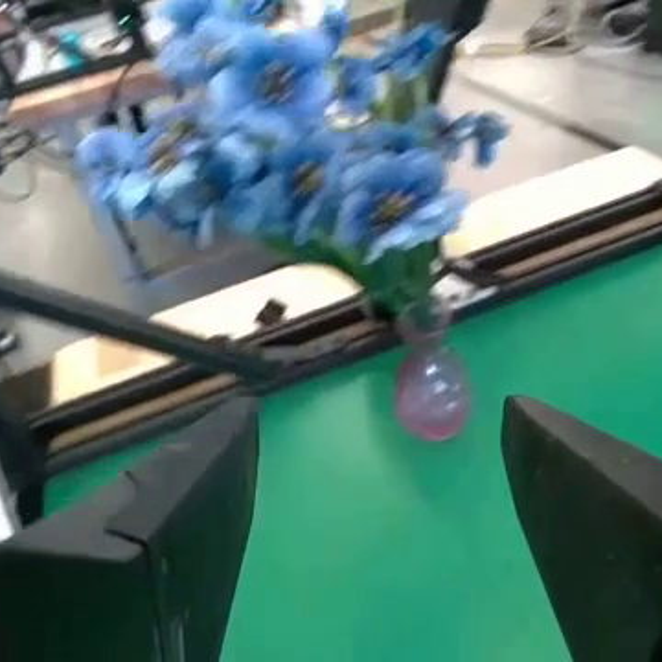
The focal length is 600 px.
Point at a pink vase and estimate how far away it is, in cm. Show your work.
Position in the image: (431, 398)
Edges: (399, 369), (464, 369)
Size in pixels = 464 - 399 = 65 px
Physical size ≈ 4.6 cm
Depth = focal length * physical size / size in pixels = 600 * 4.6 / 65 = 42.5 cm
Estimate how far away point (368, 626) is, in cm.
36.7
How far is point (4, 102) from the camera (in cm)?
156.4
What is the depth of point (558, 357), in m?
0.51
